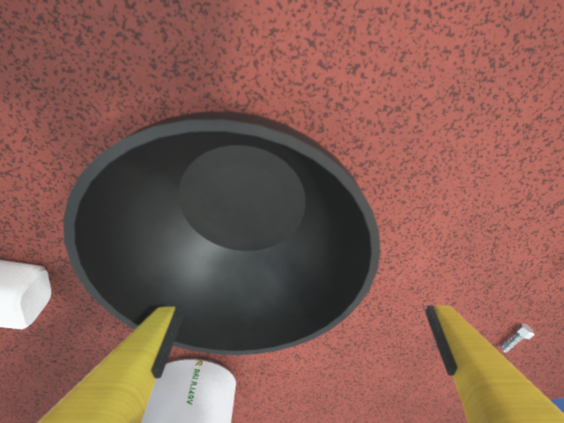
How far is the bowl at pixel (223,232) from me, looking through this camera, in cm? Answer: About 15.4 cm.
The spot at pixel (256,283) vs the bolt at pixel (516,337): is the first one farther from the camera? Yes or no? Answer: No.
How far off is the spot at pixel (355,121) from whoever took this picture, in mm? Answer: Looks like 128 mm.
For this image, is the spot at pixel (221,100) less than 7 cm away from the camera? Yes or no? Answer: No.
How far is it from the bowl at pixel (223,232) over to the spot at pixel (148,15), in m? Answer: About 0.086 m, straight-line.
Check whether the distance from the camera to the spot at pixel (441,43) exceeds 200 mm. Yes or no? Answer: No.
